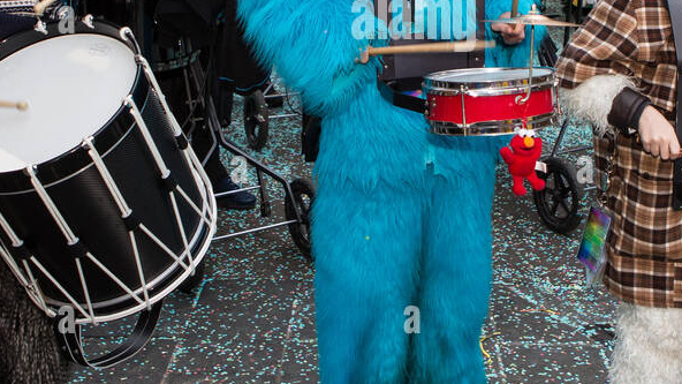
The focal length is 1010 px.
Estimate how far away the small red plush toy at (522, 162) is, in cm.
274.0
